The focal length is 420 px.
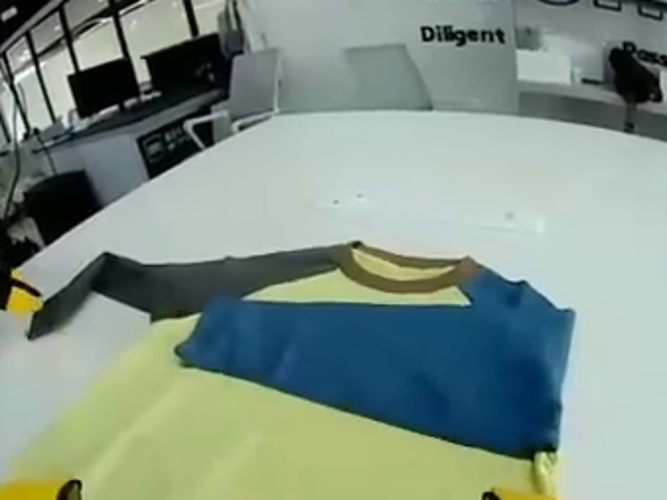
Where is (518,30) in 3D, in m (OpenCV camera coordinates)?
(1.006, -1.175, 1.843)

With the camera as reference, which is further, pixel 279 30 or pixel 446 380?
pixel 279 30

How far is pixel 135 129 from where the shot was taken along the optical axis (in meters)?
1.991

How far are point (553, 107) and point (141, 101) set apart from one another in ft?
9.133

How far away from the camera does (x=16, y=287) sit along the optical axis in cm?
37.7

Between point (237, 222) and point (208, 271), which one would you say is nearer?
point (208, 271)

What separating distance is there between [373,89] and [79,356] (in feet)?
6.132

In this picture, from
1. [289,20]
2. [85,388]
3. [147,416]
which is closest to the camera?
[147,416]

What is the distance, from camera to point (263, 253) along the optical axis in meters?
0.469

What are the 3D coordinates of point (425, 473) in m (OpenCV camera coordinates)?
(0.058, 0.127, 0.215)

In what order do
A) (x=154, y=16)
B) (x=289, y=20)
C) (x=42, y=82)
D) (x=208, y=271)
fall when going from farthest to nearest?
(x=42, y=82) → (x=154, y=16) → (x=289, y=20) → (x=208, y=271)

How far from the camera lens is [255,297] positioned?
387 mm

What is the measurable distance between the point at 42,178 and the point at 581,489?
127.88 inches

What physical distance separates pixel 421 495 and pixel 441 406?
65 millimetres

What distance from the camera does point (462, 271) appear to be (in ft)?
1.241

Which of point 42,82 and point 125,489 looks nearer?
point 125,489

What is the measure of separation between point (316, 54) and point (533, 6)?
1.414 meters

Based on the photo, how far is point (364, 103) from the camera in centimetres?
191.6

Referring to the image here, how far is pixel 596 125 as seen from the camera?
6.475 ft

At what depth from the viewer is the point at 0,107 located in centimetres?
455.8

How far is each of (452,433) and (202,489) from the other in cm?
16.1

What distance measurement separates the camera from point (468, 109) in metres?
2.431

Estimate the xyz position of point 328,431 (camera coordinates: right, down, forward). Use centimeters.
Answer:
(-0.1, 11.6, 25.0)
